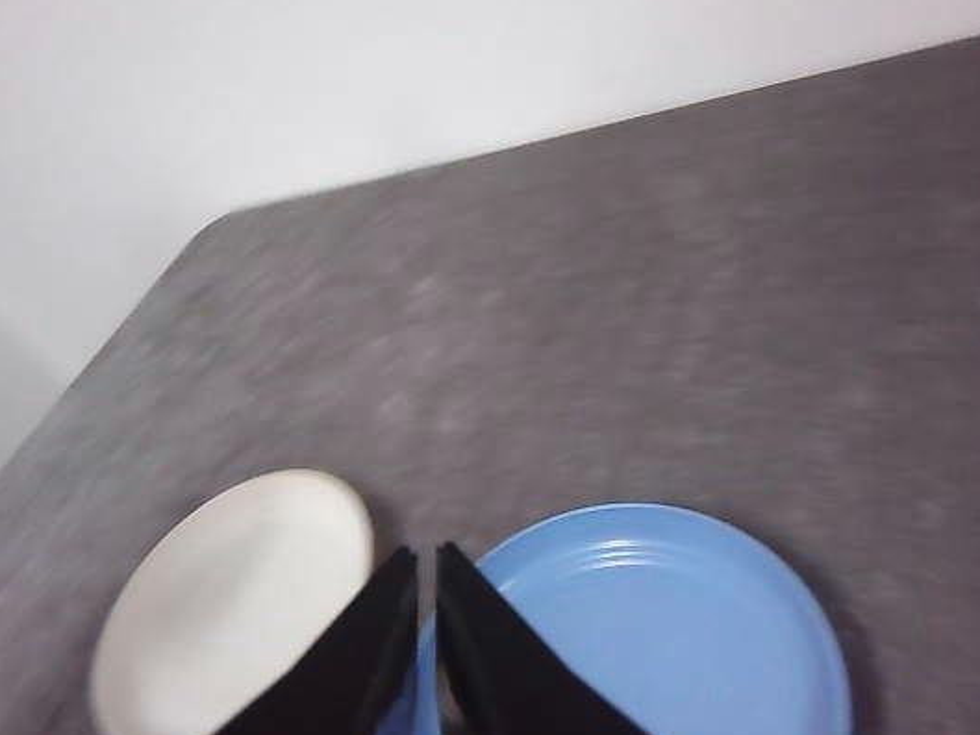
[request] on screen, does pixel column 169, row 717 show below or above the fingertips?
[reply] Pixel column 169, row 717 appears below the fingertips in the image.
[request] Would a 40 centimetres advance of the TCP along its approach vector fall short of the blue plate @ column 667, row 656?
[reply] No
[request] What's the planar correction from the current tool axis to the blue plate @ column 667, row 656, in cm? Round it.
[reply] Go 11 centimetres right and 19 centimetres down.
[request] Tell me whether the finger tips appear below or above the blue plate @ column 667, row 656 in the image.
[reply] The finger tips appear above the blue plate @ column 667, row 656 in the image.
